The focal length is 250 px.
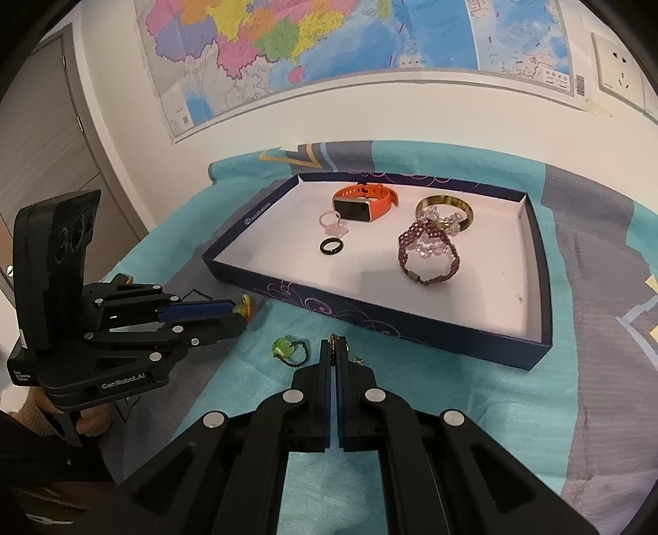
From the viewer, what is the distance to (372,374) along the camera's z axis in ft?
0.307

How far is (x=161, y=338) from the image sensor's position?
0.117 metres

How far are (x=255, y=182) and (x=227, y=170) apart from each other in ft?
0.414

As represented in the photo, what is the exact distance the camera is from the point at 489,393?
119 mm

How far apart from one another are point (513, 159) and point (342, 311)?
30.2cm

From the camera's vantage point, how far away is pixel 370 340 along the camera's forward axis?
16.6 cm

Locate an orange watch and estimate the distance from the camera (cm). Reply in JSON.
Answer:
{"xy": [364, 201], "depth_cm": 24.2}

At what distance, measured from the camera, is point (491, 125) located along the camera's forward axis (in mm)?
230

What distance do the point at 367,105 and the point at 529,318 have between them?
343mm

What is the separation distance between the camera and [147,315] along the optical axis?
0.495 feet

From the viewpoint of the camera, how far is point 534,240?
0.162 m

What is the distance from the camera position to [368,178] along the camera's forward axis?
286 mm

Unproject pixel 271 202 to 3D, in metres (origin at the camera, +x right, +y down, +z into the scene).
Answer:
(-0.076, -0.105, 0.304)

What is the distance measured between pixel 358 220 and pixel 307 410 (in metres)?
0.219

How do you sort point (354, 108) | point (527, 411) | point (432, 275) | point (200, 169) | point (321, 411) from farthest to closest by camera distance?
point (200, 169), point (354, 108), point (432, 275), point (527, 411), point (321, 411)

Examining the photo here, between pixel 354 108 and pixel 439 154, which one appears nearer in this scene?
pixel 439 154

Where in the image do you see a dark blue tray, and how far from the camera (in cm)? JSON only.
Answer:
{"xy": [411, 325], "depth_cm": 14.3}

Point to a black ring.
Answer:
[330, 246]

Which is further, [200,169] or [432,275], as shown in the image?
[200,169]

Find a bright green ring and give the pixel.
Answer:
[288,350]

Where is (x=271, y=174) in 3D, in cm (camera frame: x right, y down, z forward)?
(-11.8, -22.0, 46.2)
